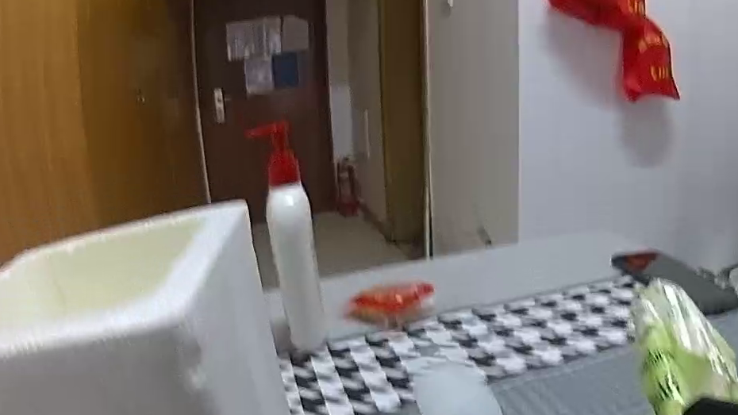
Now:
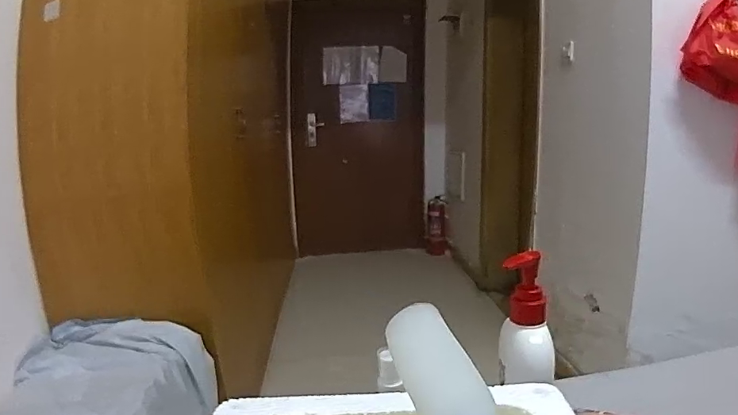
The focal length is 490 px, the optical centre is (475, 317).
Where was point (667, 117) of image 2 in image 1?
[540, 47]
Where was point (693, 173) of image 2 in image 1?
[570, 98]
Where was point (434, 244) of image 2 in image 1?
[346, 204]
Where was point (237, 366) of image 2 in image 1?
hidden
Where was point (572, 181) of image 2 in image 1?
[458, 121]
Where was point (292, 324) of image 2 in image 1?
hidden
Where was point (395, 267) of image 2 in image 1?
hidden
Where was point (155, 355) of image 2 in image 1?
hidden
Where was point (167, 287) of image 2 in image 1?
hidden
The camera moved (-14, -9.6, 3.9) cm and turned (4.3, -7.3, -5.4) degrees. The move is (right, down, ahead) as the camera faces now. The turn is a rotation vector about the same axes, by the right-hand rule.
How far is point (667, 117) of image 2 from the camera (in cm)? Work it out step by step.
Match in image 1: (540, 47)
Lens distortion: too large to triangulate
Depth ≈ 126.5 cm
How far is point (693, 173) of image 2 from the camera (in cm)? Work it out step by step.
Match in image 1: (570, 98)
Lens distortion: too large to triangulate
Depth ≈ 135.2 cm
